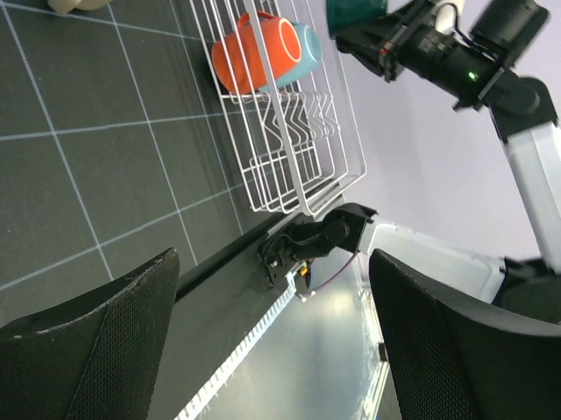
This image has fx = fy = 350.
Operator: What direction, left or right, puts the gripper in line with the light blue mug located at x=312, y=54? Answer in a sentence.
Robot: To reach the light blue mug located at x=312, y=54, the hand has to go right.
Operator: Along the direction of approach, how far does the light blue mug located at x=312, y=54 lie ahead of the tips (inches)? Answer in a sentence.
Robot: The axial distance from the jaws to the light blue mug located at x=312, y=54 is 16.5 inches.
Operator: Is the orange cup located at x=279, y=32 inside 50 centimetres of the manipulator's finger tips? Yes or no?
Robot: Yes.
